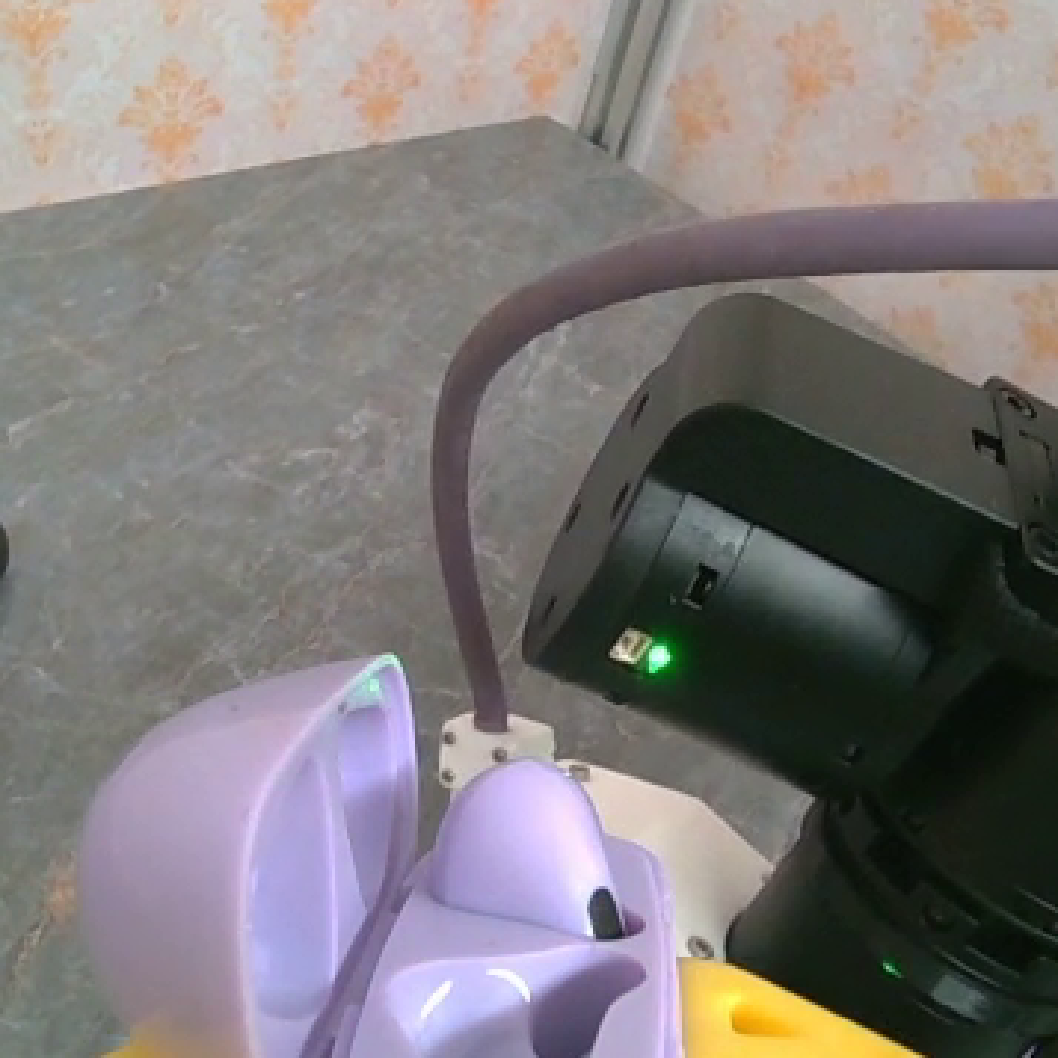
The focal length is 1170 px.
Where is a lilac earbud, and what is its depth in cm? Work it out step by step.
Pixel: (520, 852)
Endpoints: (442, 822), (604, 858)
Size in pixels = sqrt((604 - 442)^2 + (858 - 822)^2) = 166 px
Actual size ≈ 1.2 cm
Distance = focal length * actual size / size in pixels = 1170 * 1.2 / 166 = 8.5 cm
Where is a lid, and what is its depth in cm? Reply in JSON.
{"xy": [250, 840], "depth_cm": 6.1}
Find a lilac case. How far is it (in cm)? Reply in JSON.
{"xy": [493, 1053], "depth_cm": 7.2}
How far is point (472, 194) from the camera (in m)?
0.693
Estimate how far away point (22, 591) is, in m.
0.400
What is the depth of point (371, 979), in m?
0.072
